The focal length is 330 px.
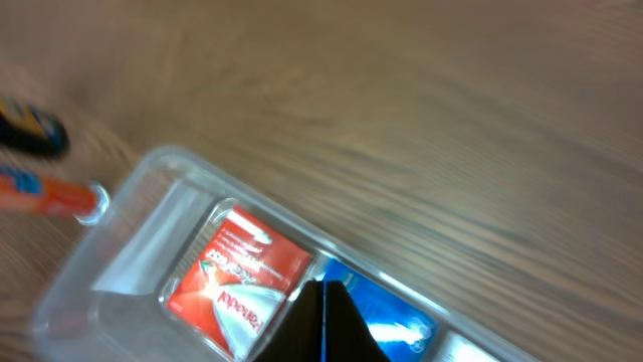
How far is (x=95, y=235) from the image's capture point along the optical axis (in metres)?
0.29

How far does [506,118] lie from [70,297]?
0.41 metres

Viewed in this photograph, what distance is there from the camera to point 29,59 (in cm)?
34.9

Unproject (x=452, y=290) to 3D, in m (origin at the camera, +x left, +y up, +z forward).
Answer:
(-0.104, -0.086, 0.253)

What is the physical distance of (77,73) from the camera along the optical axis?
1.111 ft

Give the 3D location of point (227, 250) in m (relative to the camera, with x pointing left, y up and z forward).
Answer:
(0.066, -0.052, 0.237)

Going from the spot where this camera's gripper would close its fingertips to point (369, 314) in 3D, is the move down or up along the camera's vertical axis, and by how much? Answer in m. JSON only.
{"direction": "down", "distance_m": 0.058}

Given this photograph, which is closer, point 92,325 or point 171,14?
point 92,325

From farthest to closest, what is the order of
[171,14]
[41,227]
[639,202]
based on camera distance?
[171,14], [41,227], [639,202]

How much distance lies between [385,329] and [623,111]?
26.9 centimetres

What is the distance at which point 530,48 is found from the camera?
29.3cm

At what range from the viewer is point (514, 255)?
9.99 inches

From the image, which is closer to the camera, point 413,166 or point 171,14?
point 413,166

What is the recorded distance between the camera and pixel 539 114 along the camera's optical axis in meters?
0.28

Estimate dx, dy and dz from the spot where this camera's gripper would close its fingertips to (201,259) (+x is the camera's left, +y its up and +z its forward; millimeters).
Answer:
(86, -24, 144)

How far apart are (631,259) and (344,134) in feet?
0.79

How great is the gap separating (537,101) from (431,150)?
0.336ft

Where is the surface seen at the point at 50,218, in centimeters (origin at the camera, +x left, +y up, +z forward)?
(25.1, -3.7, 30.2)

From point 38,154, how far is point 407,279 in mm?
346

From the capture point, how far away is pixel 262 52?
0.32m

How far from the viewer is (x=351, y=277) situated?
0.23 m

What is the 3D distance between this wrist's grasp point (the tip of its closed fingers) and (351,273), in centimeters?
14.1

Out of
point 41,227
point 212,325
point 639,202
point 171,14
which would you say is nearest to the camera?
point 212,325

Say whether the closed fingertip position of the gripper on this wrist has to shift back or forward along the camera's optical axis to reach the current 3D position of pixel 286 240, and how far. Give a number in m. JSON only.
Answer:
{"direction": "forward", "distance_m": 0.142}

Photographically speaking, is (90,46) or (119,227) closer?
(119,227)

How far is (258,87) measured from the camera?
1.025 feet

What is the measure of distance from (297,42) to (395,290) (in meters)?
0.24
